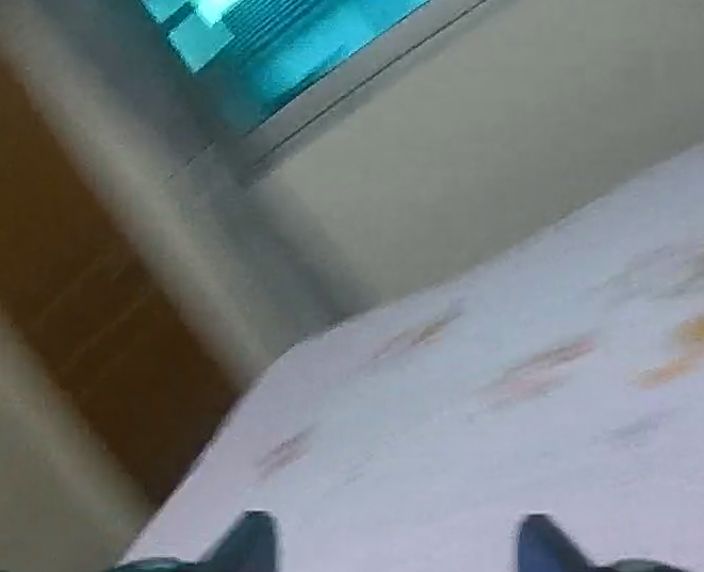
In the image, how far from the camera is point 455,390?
124.5 cm

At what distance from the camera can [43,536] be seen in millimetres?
2540

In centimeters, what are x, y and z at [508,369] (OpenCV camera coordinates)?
(23.7, 12.5, 118.7)

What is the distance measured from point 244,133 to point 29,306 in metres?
1.066

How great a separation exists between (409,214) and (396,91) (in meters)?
0.328

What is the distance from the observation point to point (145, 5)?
2.099 meters

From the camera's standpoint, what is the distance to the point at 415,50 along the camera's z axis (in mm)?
1972

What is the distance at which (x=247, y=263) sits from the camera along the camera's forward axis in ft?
6.985

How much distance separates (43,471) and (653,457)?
2456mm

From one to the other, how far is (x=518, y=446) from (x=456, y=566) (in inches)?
8.19

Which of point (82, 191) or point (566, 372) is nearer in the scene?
point (566, 372)

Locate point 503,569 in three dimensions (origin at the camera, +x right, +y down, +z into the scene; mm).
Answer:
(144, 271, 719)

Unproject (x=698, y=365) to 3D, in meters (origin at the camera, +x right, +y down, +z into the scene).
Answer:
(0.381, 0.083, 0.816)

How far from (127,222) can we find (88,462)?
1000 mm

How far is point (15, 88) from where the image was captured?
2364 millimetres

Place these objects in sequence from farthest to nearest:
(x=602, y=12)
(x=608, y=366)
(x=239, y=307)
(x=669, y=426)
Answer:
1. (x=239, y=307)
2. (x=602, y=12)
3. (x=608, y=366)
4. (x=669, y=426)

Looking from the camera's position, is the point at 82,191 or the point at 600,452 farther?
the point at 82,191

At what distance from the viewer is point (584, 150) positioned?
73.41 inches

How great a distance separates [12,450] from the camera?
262.0cm

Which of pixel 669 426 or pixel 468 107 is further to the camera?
pixel 468 107

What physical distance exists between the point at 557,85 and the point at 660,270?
2.816 ft

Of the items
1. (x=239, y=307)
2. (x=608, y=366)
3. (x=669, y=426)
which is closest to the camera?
(x=669, y=426)

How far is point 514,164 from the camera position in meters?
1.942
